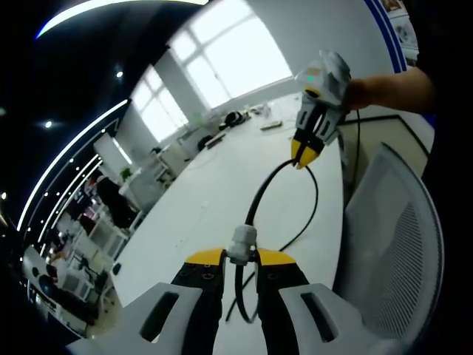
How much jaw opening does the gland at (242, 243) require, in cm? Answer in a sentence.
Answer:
The breadth of the gland at (242, 243) is about 1.6 centimeters.
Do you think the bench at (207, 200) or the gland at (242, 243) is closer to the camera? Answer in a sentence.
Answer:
The nearer to the camera, of the bench at (207, 200) and the gland at (242, 243), is the gland.
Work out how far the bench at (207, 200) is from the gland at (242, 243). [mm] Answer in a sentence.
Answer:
The distance of the bench at (207, 200) from the gland at (242, 243) is about 659 millimeters.
